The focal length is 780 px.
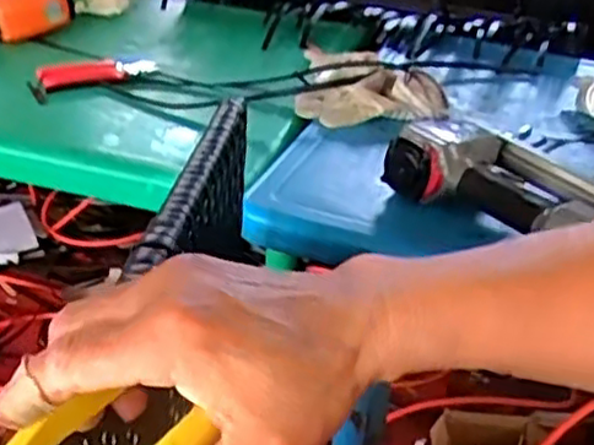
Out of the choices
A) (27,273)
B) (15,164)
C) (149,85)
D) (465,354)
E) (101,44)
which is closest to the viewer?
(465,354)

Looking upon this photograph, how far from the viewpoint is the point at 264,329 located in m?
0.250

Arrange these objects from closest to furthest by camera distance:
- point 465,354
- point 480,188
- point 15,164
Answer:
1. point 465,354
2. point 480,188
3. point 15,164

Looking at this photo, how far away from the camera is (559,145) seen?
85.7 cm

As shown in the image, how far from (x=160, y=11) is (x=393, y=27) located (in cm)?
35.2

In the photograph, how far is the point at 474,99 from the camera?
3.202 feet

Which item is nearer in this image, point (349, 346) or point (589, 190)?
point (349, 346)

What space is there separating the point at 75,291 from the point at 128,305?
1165 mm

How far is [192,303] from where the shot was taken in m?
0.249

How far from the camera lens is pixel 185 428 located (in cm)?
24.3

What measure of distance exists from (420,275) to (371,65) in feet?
2.135

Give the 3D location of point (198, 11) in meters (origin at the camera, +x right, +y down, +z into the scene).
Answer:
(-0.150, -0.317, 1.215)

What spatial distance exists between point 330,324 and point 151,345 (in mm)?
61

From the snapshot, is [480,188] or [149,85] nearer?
[480,188]

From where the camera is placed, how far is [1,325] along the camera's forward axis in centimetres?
129.4

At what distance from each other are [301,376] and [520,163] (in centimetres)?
55.7

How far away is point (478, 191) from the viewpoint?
2.267 feet

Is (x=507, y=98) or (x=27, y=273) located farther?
(x=27, y=273)

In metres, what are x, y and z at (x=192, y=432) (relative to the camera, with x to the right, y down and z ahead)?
(-0.033, 0.066, 0.243)

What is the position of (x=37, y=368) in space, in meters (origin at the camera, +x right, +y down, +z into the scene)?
(-0.085, 0.048, 0.250)

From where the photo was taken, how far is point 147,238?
0.419 m

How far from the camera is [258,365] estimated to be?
24.3cm

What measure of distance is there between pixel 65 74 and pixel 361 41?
42.9cm
